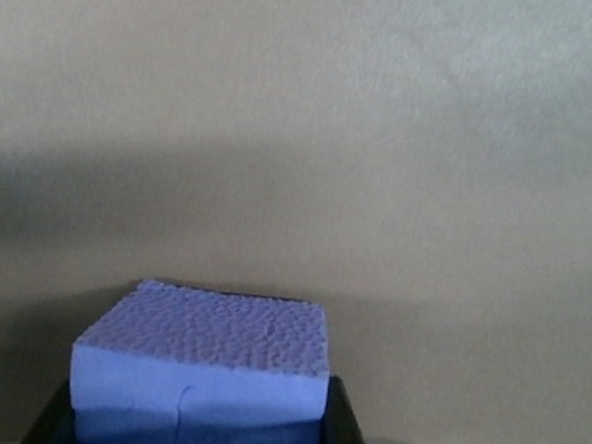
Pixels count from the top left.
distance from camera to the surface at x=344, y=311?
(A) 0.199 meters
(B) 0.398 meters
A
Judging from the image, how far is the surface at x=345, y=171 from the surface at x=106, y=20?
(A) 0.185 meters
(B) 0.043 meters
(C) 0.089 meters
(D) 0.381 meters
C
camera to the surface at x=187, y=258 distance pls
(A) 0.076 meters
(B) 0.313 meters
(C) 0.122 meters
(D) 0.195 meters
D
